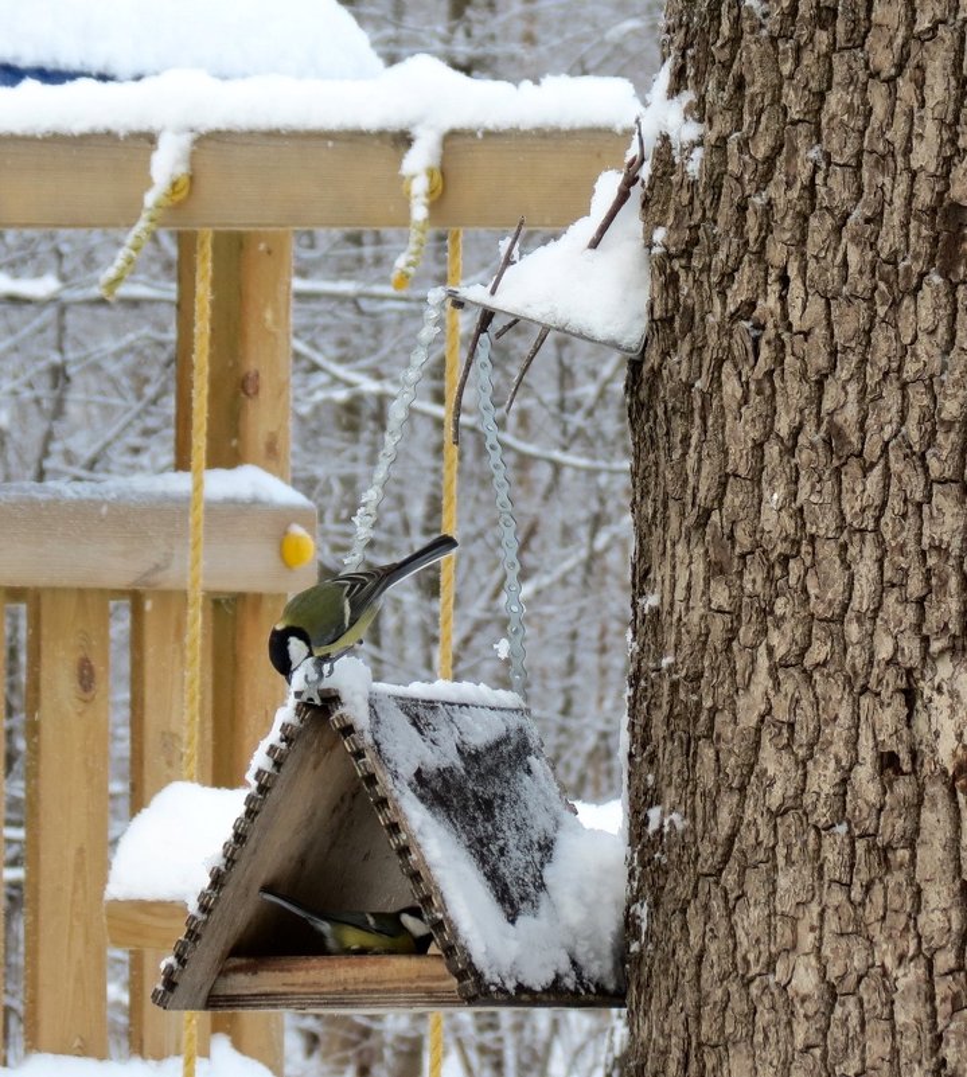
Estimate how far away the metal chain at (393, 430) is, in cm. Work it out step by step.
Opposite edges: (441, 287), (348, 571)
True size: about 28.6 cm
Size in the image = sqrt((441 - 348)^2 + (571 - 287)^2) = 299 px
Focal length: about 7040 px
Depth = focal length * true size / size in the image = 7040 * 28.6 / 299 = 673.4 cm
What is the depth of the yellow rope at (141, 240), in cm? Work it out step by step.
Opposite edges: (188, 172), (100, 294)
True size: about 15.3 cm
Size in the image = sqrt((188 - 100)^2 + (294 - 172)^2) = 150 px
Depth = focal length * true size / size in the image = 7040 * 15.3 / 150 = 718.1 cm
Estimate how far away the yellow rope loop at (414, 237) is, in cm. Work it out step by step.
Opposite edges: (432, 167), (394, 290)
True size: about 13.1 cm
Size in the image = sqrt((432 - 394)^2 + (290 - 167)^2) = 129 px
Depth = focal length * true size / size in the image = 7040 * 13.1 / 129 = 714.9 cm
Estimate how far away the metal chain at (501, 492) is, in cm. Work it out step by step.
Opposite edges: (483, 333), (522, 700)
True size: about 35.8 cm
Size in the image = sqrt((522 - 483)^2 + (700 - 333)^2) = 369 px
Depth = focal length * true size / size in the image = 7040 * 35.8 / 369 = 683.0 cm
